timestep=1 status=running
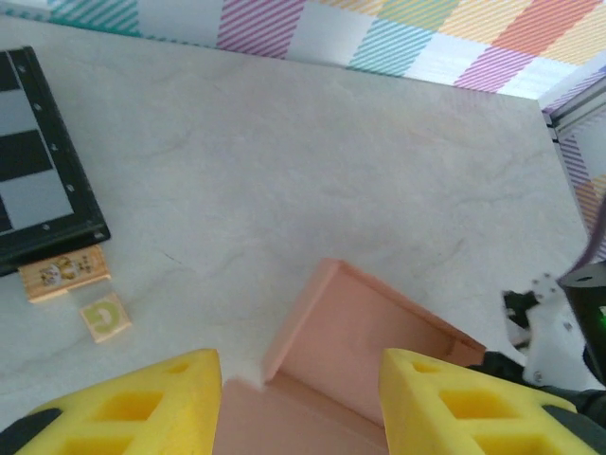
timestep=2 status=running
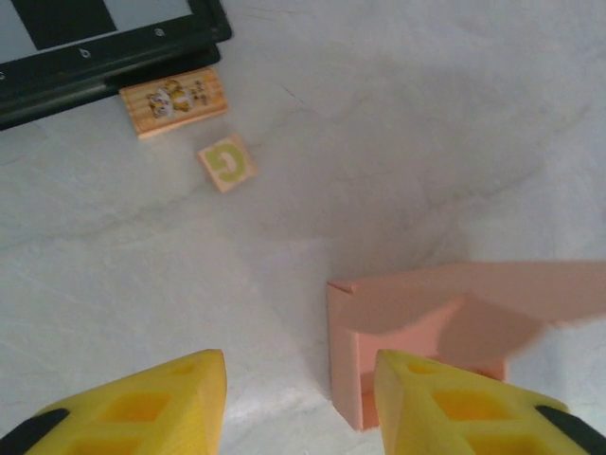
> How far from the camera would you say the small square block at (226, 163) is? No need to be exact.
25 centimetres.
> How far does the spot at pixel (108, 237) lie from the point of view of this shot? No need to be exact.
23 centimetres.
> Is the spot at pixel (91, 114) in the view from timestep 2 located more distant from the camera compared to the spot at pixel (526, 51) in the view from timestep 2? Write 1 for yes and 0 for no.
0
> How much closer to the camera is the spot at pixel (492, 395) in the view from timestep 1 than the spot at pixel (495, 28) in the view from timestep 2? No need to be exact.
28 centimetres.
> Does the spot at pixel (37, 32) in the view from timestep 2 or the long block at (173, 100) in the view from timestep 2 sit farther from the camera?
The long block at (173, 100) in the view from timestep 2.
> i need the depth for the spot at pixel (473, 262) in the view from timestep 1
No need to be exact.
46 centimetres.
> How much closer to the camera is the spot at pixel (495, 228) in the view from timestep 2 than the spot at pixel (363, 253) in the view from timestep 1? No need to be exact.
5 centimetres.
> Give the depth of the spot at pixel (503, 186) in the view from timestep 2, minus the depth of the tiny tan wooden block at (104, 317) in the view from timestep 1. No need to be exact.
6 centimetres.
